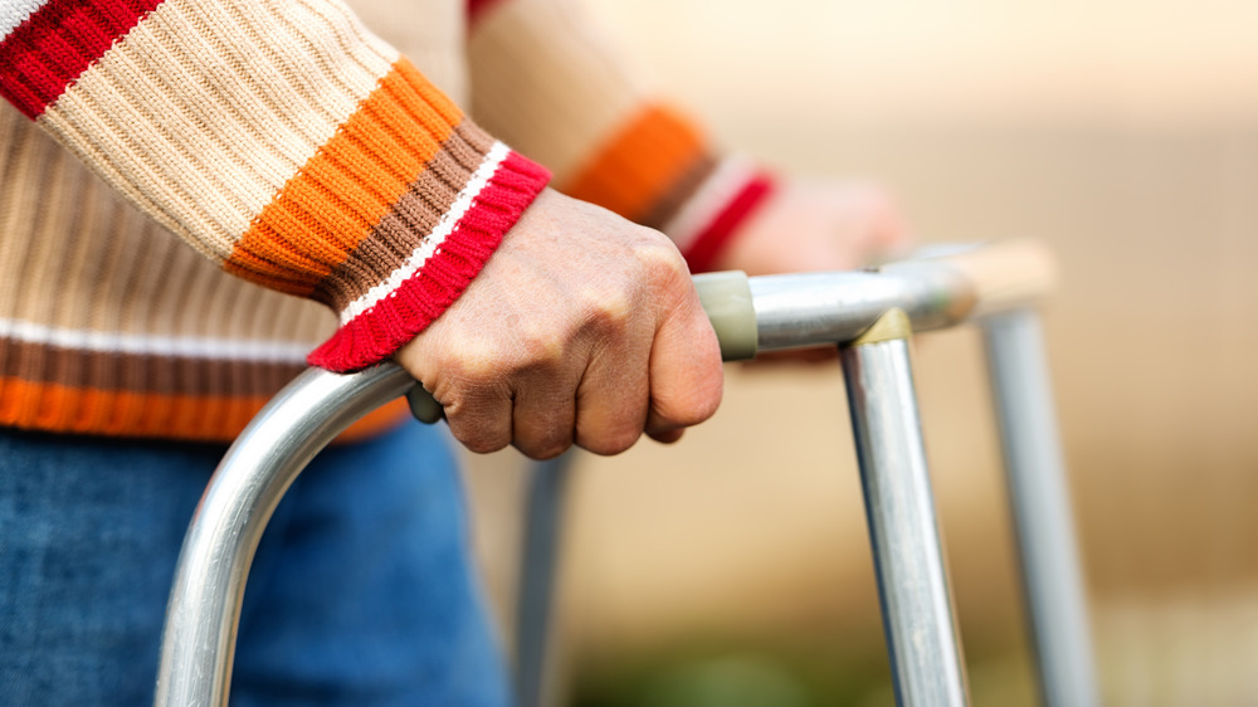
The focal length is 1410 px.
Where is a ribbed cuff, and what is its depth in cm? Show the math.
Pixel: (435, 264)
Edges: (335, 370), (534, 164)
Size in pixels = √((534 − 335)² + (370 − 164)²) = 286 px
Real size ≈ 9.5 cm
Depth = focal length × real size / size in pixels = 1410 × 9.5 / 286 = 46.8 cm
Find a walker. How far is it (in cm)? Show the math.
Pixel: (742, 332)
Edges: (184, 544), (1052, 430)
Size in pixels = √((1052 − 184)² + (544 − 430)²) = 875 px
Real size ≈ 31.7 cm
Depth = focal length × real size / size in pixels = 1410 × 31.7 / 875 = 51.1 cm
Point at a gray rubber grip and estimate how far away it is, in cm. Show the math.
Pixel: (716, 306)
Edges: (411, 409), (751, 306)
Size in pixels = √((751 − 411)² + (409 − 306)²) = 355 px
Real size ≈ 12.4 cm
Depth = focal length × real size / size in pixels = 1410 × 12.4 / 355 = 49.3 cm
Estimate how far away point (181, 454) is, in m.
0.601
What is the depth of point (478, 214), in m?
0.472
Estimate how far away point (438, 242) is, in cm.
46.8
